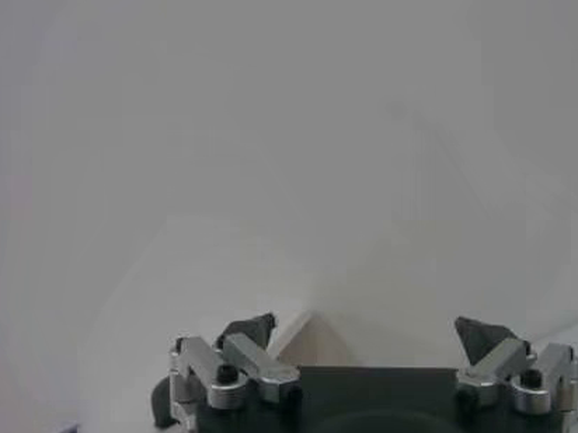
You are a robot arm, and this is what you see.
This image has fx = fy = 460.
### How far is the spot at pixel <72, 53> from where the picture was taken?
30 in

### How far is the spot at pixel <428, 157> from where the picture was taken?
25 in

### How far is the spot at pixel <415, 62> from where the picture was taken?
24 in

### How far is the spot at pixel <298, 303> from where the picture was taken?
29 in

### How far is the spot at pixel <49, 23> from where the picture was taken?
30 in

